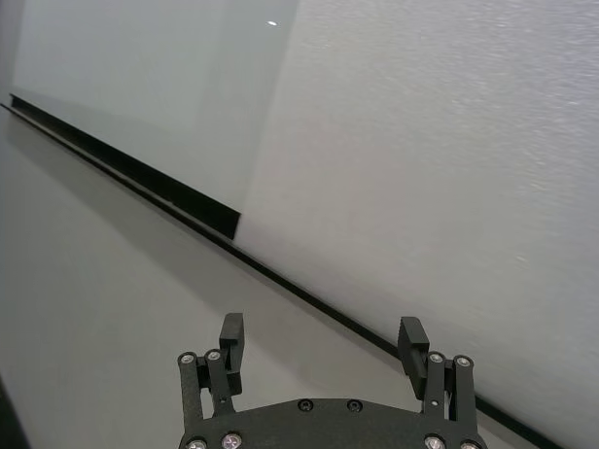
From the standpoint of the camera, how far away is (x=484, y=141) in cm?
36.8

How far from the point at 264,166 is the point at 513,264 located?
300mm

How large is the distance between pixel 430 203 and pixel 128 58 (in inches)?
22.59

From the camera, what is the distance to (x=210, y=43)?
549mm

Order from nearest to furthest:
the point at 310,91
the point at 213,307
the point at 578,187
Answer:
the point at 578,187 → the point at 310,91 → the point at 213,307

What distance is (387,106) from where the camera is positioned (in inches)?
16.12

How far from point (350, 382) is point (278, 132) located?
0.32m

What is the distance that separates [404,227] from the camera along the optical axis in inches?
16.16

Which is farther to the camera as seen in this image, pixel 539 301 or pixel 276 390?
pixel 276 390

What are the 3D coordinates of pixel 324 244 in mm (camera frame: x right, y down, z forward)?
(29, 24, 455)

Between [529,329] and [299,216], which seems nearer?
[529,329]

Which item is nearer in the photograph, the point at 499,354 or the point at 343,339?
the point at 499,354

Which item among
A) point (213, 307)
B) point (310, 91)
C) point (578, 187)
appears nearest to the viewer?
point (578, 187)

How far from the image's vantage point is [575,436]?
34.6 cm

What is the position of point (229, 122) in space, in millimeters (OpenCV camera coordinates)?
(-94, -138, 520)

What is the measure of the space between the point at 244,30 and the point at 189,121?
0.16m

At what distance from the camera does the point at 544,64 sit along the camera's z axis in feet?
1.11

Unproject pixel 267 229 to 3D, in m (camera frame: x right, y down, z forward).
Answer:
(-0.041, 0.007, 0.493)

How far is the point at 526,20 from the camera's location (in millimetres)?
342

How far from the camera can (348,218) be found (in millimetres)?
439

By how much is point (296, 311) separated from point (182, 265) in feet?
0.67

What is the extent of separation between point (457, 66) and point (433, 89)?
3.0 centimetres

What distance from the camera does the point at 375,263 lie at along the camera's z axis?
427 mm
